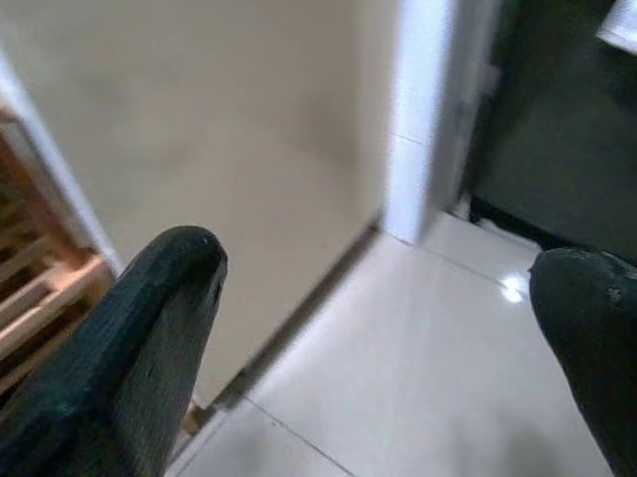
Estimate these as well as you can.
Question: Could you estimate how far the surface at [41, 296] is from the camera? I need it in centimeters.
Answer: 49.1 cm

Question: Quick one: depth of the surface at [478, 456]? I need it in centimeters.
Answer: 77.2 cm

Question: Distance of the surface at [159, 470] from the lens? I need it in centimeters.
Answer: 8.1 cm

Question: Which is closest to the camera between the surface at [88, 156] and the surface at [147, 336]?
Answer: The surface at [147, 336]

Question: So how far away from us is the surface at [616, 472] in this picture? I need it in centimeters.
Answer: 7.8 cm

Question: How far from the camera would you say the surface at [486, 273] is? I need it in centimeters.
Answer: 93.1 cm

Question: Distance between the surface at [478, 456] and the surface at [41, 296] please
I need it in centimeters.
Answer: 66.7 cm

